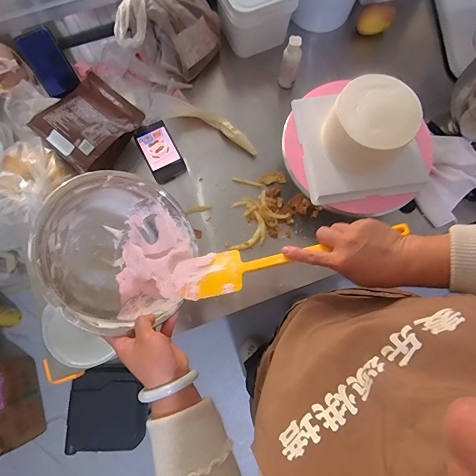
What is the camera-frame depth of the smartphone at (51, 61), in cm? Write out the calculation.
Edges: (28, 31), (67, 94)
Actual span across the line of sight ~ 16.5 cm
Span in the image = sqrt((67 - 28)**2 + (94 - 31)**2) = 74 px
Focal length ~ 340 px
Depth = focal length * actual span / span in the image = 340 * 16.5 / 74 = 75.8 cm
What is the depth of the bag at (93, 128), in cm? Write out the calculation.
Edges: (47, 108), (111, 169)
Actual span across the line of sight ~ 20.4 cm
Span in the image = sqrt((111 - 47)**2 + (169 - 108)**2) = 88 px
Depth = focal length * actual span / span in the image = 340 * 20.4 / 88 = 78.8 cm
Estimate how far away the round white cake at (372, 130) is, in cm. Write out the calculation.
Edges: (323, 123), (421, 123)
Actual span across the line of sight ~ 17.5 cm
Span in the image = 421 - 323 = 98 px
Depth = focal length * actual span / span in the image = 340 * 17.5 / 98 = 60.7 cm
